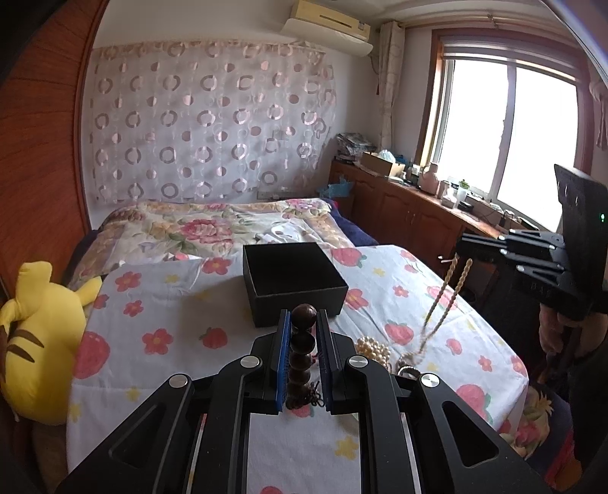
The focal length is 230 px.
- farther item, point <496, 274> vs point <423, 78>: point <423, 78>
- point <399, 165> depth value: 173 centimeters
- which nearer point <397, 72> or point <364, 108>: point <397, 72>
